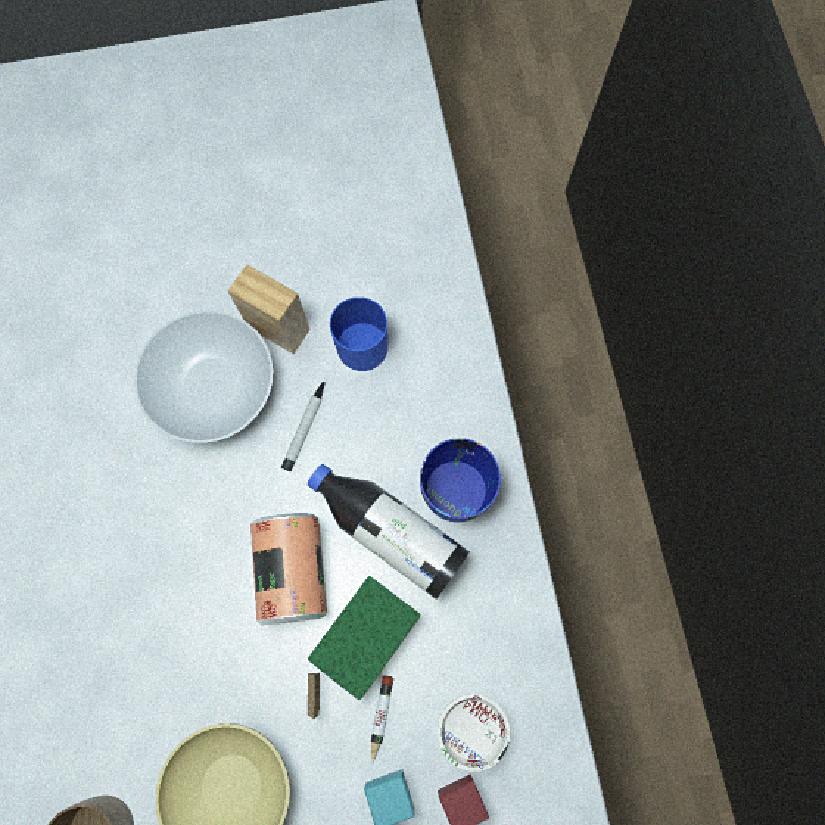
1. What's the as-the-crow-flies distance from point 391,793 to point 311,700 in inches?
4.8 inches
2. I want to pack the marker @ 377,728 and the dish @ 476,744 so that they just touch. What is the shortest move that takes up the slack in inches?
2.2 inches
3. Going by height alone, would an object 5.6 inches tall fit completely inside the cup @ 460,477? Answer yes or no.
no
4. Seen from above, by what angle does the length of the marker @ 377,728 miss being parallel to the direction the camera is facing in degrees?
10°
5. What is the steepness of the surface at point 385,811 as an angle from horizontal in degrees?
0°
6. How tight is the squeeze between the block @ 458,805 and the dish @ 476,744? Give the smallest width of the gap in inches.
0.2 inches
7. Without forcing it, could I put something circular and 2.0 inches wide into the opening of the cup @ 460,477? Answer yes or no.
yes
